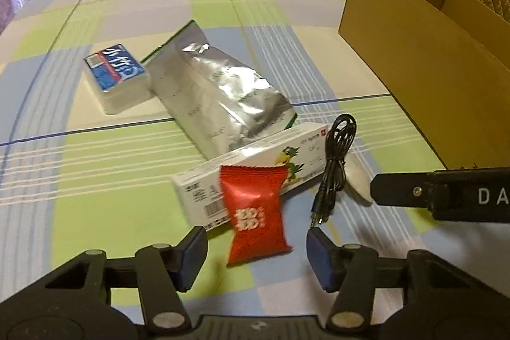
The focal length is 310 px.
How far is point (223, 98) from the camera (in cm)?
24.4
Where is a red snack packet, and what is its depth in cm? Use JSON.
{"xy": [254, 213], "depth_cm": 19.3}
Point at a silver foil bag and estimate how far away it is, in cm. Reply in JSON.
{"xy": [215, 102], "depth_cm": 24.6}
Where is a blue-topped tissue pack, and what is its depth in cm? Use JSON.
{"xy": [116, 75], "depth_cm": 27.1}
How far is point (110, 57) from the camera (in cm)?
28.8
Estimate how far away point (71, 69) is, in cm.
31.8
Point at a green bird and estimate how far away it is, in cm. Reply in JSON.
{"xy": [289, 155], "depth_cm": 22.6}
